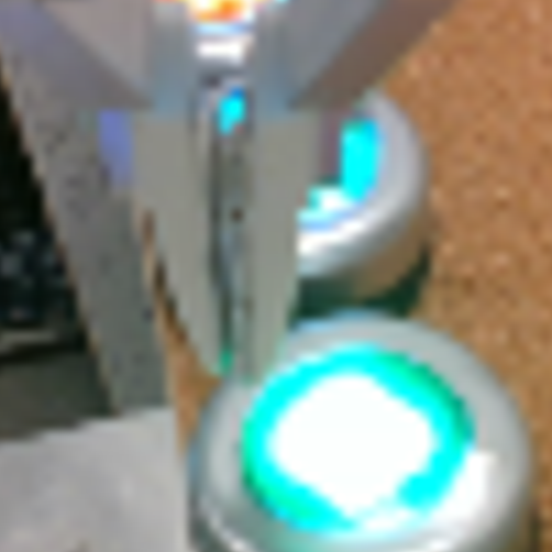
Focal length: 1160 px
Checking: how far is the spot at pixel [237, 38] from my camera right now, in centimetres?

Estimated at 30.6 centimetres.

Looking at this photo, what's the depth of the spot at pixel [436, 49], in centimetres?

Estimated at 34.9 centimetres.

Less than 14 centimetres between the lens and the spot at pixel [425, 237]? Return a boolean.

false

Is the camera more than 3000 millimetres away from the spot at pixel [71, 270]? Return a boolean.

false

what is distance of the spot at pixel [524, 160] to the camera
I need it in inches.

The camera is 12.4 inches from the spot at pixel [524, 160].

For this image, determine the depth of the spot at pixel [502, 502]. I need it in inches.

Around 8.4 inches.

